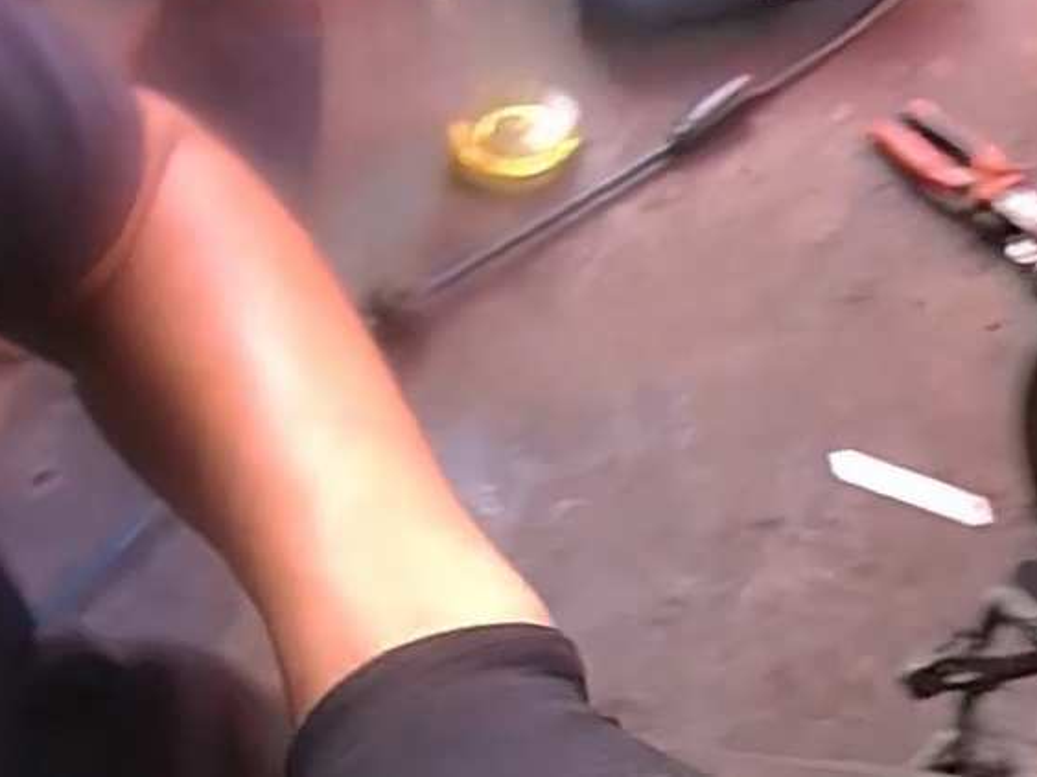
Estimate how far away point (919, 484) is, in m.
0.870
